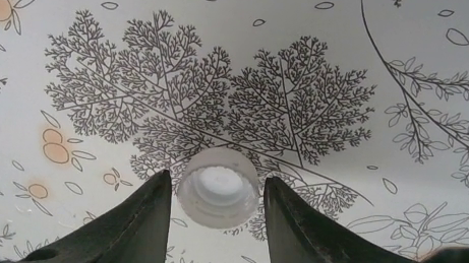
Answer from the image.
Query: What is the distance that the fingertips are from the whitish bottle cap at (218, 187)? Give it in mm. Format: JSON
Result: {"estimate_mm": 4}
